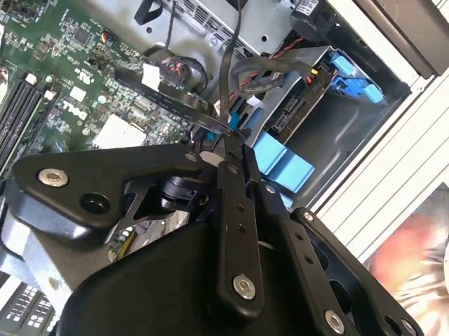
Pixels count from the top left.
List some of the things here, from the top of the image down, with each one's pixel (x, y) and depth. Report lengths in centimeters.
1. black cylindrical component: [312, 19]; 19.2 cm
2. green circuit board: [55, 44]; 27.5 cm
3. blue plastic latch: [346, 68]; 18.9 cm
4. blue plastic latch: [354, 87]; 22.4 cm
5. blue plastic latch: [268, 150]; 20.7 cm
6. blue plastic latch: [292, 171]; 21.6 cm

